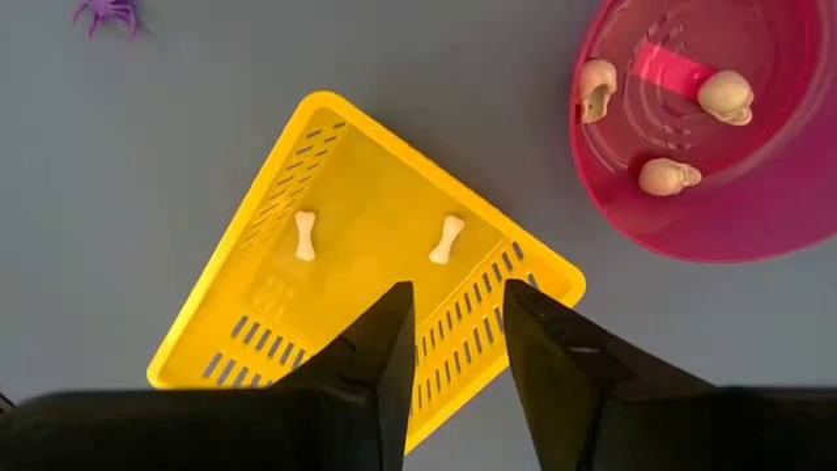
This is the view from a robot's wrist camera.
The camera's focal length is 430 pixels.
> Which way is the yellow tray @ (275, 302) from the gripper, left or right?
Confirmed: left.
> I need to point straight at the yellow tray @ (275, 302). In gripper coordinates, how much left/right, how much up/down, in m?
Move 0.087 meters to the left and 0.057 meters down.
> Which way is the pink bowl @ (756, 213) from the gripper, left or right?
Confirmed: right.
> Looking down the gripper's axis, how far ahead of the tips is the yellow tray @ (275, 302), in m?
Close to 0.101 meters.
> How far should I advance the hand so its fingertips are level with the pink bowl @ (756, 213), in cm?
The pink bowl @ (756, 213): 6.0 centimeters.
